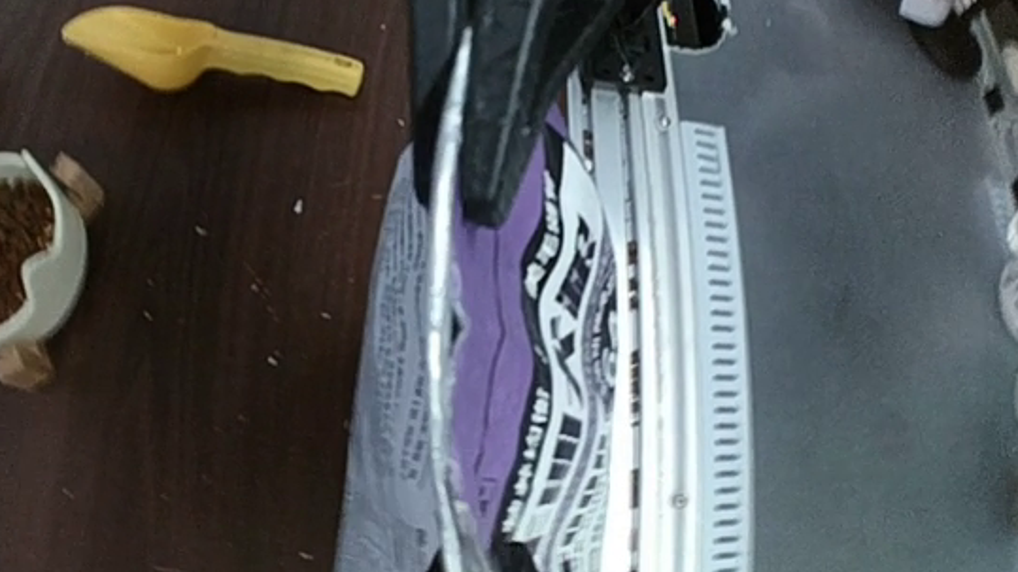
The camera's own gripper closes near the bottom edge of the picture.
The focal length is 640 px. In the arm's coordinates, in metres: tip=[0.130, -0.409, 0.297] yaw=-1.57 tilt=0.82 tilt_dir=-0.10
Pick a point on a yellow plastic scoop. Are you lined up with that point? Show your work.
Yellow plastic scoop: at (153, 48)
Where the gripper would land, going straight down: (430, 512)
Gap right in the picture ~ -0.209 m
Gap up in the picture ~ 0.290 m
Picture right, in the arm's axes = (cos(yaw), sin(yaw)) = (cos(-1.57), sin(-1.57)) = (0.001, -1.000)
Picture up, in the arm's axes = (-sin(yaw), cos(yaw)) = (1.000, 0.001)
Move = gap right * picture right + gap up * picture up = -0.209 * (0.001, -1.000) + 0.290 * (1.000, 0.001) = (0.290, 0.209) m
Goal = tip + move = (0.130, -0.409) + (0.290, 0.209) = (0.420, -0.200) m
Distance to move = sqrt(0.290**2 + 0.209**2) = 0.357 m
Lined up (within 0.02 m)? 0.357 >= 0.02, so no
